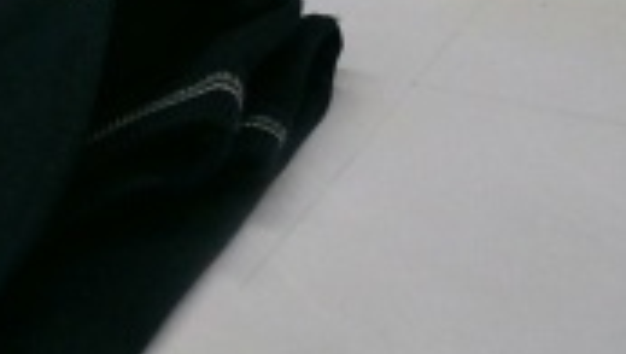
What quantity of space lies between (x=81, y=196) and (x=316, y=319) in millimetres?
75

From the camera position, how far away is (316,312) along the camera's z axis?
0.658 ft

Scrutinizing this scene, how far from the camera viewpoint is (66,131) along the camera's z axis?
0.667 ft

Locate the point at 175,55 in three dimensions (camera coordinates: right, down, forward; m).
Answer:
(-0.045, -0.039, 0.254)

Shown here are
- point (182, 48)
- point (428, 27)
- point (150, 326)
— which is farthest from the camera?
point (428, 27)

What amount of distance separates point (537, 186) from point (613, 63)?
101mm

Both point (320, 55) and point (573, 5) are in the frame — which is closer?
point (320, 55)

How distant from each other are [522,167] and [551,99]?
2.02 inches

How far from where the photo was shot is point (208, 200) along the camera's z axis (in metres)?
0.237

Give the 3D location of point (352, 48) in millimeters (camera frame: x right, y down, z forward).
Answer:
(16, -54, 340)

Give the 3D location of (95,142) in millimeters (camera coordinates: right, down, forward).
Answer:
(-62, -10, 221)

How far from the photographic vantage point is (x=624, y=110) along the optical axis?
293 mm

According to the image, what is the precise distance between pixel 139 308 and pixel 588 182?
145mm

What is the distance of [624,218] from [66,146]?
161mm

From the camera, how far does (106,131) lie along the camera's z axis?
0.223 meters

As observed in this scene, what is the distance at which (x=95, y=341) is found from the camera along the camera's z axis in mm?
190

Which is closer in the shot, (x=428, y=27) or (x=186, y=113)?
(x=186, y=113)

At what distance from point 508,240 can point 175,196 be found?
9.8cm

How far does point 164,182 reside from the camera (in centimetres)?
22.1

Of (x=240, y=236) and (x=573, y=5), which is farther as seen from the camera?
(x=573, y=5)

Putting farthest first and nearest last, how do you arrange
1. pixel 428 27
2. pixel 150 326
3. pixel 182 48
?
1. pixel 428 27
2. pixel 182 48
3. pixel 150 326

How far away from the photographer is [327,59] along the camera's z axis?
0.299 m

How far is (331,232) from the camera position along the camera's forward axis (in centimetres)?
22.9
